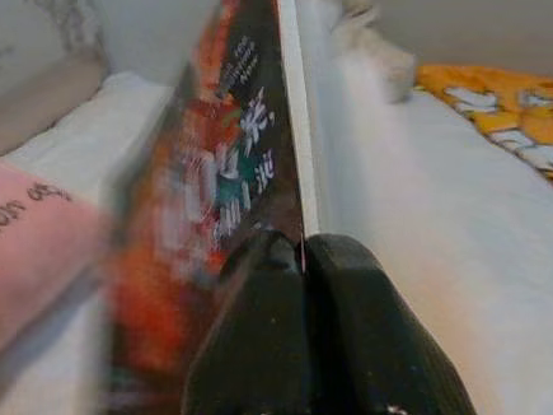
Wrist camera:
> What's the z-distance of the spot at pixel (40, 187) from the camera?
about 41.0 centimetres
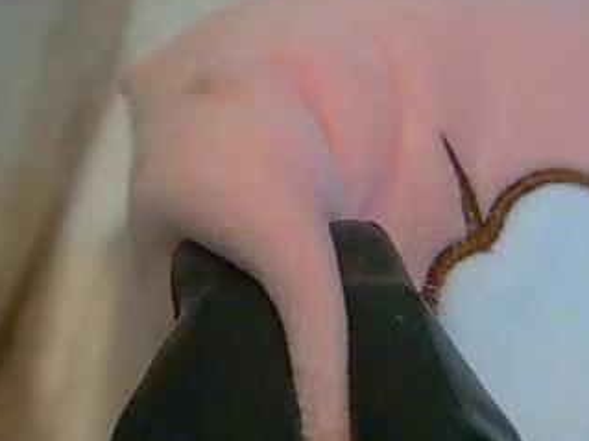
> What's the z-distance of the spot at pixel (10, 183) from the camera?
about 37.2 centimetres
